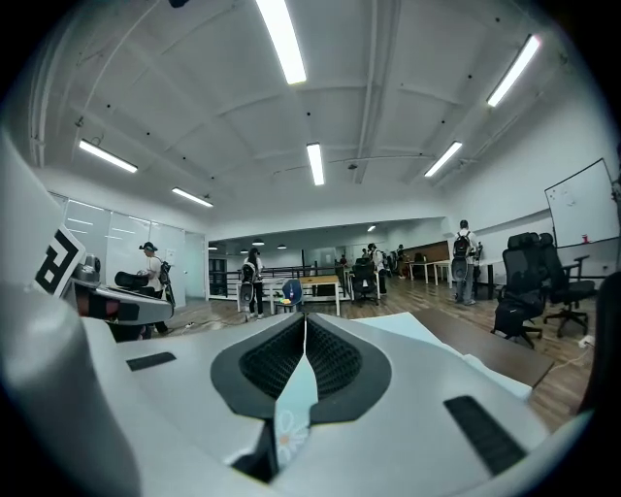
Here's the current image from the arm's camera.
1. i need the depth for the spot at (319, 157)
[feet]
around 7.1 ft
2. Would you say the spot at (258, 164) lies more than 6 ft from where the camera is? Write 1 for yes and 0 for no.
1
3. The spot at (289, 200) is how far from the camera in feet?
around 14.1 ft
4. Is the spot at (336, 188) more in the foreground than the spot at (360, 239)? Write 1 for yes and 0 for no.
1
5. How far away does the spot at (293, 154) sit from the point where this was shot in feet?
around 9.9 ft
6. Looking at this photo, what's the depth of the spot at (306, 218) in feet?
around 13.7 ft
